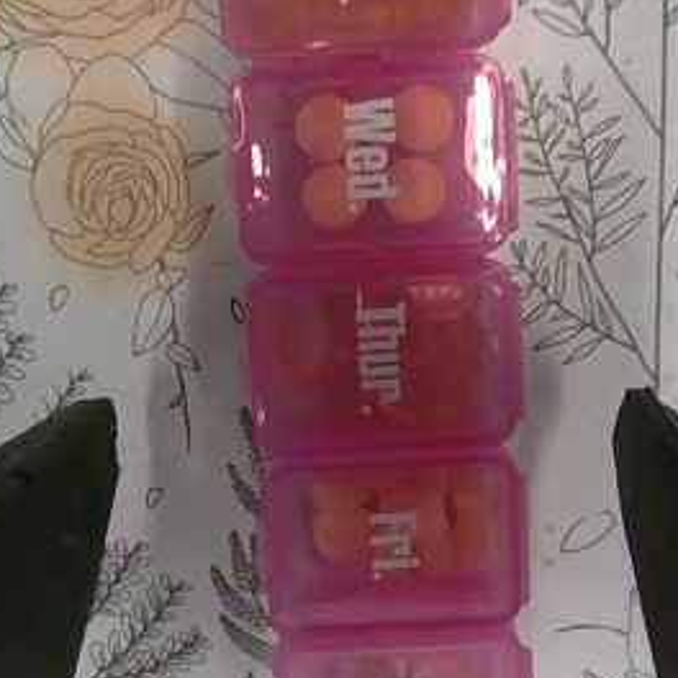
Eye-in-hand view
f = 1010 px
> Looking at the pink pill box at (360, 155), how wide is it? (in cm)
2.7
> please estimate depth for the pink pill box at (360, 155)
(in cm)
14.0
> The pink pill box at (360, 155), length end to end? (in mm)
39
